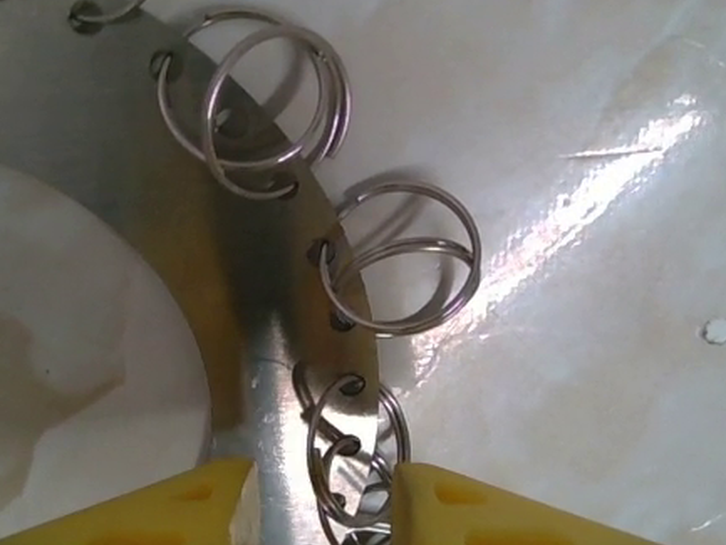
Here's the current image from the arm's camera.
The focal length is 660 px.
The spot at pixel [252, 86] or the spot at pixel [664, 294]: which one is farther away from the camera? the spot at pixel [664, 294]
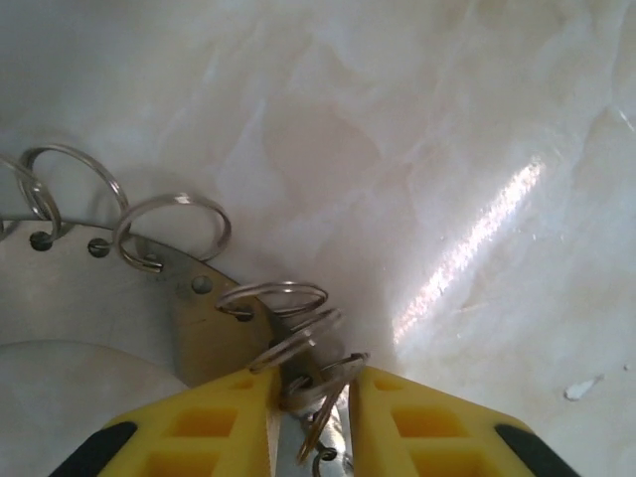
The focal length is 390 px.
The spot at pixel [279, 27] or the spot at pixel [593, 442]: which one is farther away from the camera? the spot at pixel [593, 442]
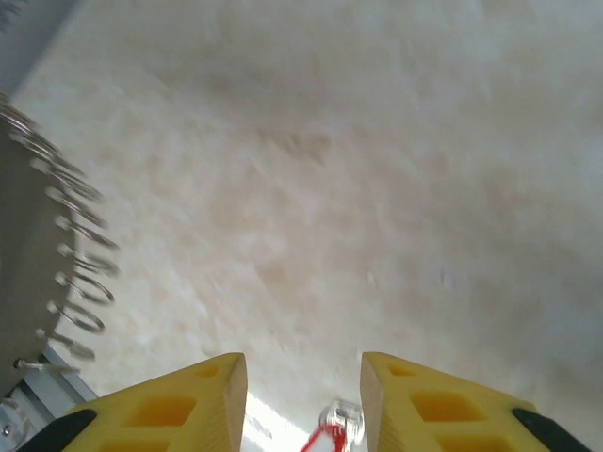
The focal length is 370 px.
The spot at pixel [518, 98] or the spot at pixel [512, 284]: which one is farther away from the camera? the spot at pixel [518, 98]
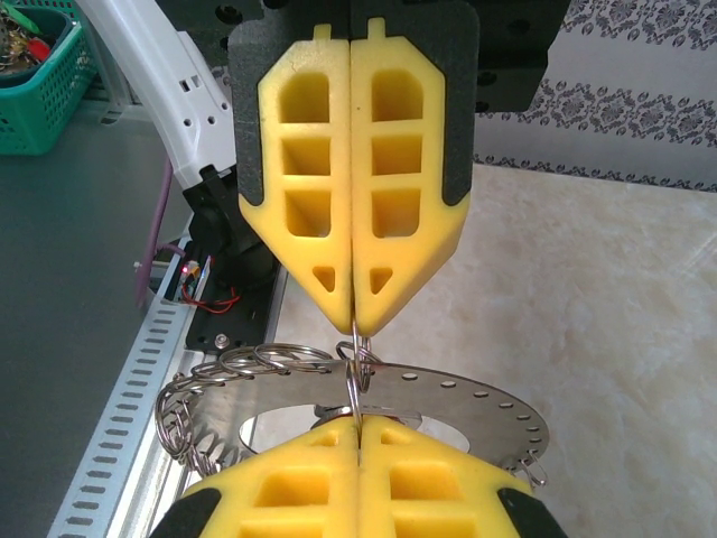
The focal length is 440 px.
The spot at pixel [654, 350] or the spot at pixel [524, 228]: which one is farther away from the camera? the spot at pixel [524, 228]
